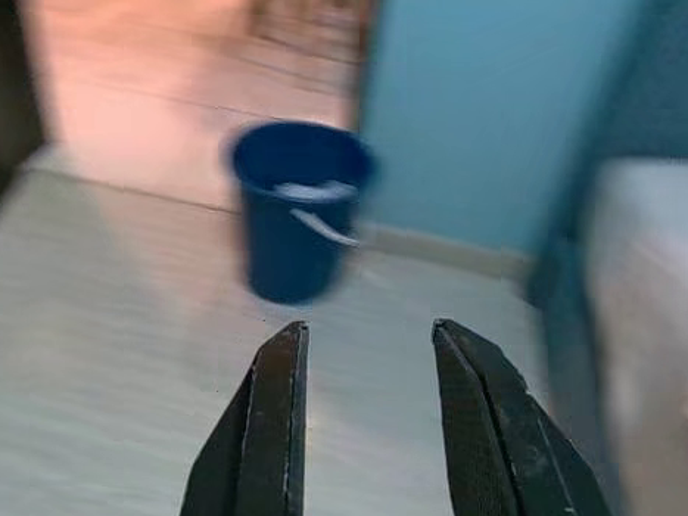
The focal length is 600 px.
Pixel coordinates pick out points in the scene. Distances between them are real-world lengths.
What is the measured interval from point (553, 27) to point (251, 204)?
22.90 inches

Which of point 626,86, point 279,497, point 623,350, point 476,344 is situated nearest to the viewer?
point 279,497

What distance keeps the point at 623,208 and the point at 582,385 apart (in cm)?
27.6

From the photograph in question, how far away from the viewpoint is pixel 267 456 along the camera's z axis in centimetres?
7.3

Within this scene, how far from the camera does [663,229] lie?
33.39 inches

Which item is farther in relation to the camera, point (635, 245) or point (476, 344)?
point (635, 245)

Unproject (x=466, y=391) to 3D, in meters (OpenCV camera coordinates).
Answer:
(0.018, 0.019, 0.089)

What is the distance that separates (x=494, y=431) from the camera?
0.08 m

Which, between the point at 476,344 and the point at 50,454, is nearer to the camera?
the point at 476,344

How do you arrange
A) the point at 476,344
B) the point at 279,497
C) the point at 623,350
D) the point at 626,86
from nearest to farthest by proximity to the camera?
the point at 279,497, the point at 476,344, the point at 623,350, the point at 626,86

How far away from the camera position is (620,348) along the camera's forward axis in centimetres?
82.2

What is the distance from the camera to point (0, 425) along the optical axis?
0.92 metres

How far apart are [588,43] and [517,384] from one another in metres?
1.08

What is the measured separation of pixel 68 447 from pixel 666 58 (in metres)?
1.09

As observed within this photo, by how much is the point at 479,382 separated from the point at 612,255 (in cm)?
91.8

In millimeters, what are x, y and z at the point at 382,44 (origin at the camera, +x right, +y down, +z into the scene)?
(67, -377, 1081)

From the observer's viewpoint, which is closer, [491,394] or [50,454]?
[491,394]

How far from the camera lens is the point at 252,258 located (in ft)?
3.76

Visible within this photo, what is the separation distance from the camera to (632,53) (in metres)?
0.98

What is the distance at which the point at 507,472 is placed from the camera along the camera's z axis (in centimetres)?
7.4

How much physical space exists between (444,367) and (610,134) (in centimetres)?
103.9

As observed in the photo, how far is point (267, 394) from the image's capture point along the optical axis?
3.30 inches

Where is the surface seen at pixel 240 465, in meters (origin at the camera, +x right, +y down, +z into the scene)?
(-0.012, 0.025, 0.072)
